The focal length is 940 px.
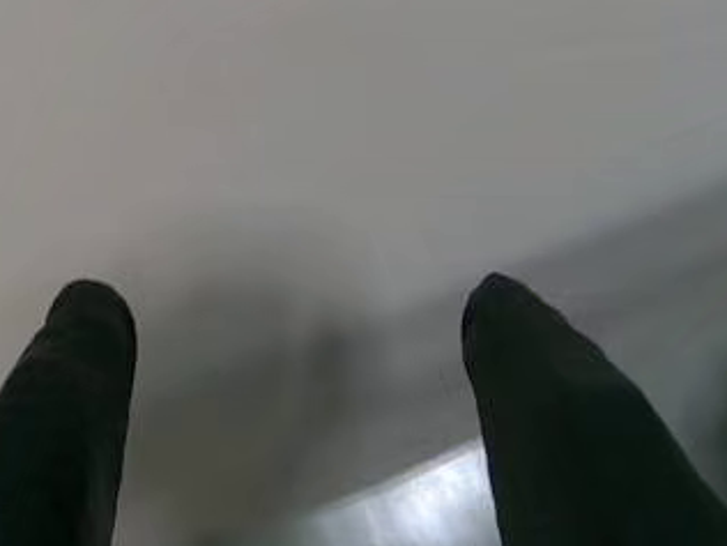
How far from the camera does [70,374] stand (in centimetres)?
8.0

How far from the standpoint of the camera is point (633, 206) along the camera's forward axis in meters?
0.28

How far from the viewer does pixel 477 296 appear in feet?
0.36

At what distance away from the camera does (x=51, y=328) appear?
0.296ft

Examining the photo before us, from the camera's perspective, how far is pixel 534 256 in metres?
0.27

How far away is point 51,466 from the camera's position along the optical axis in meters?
0.07
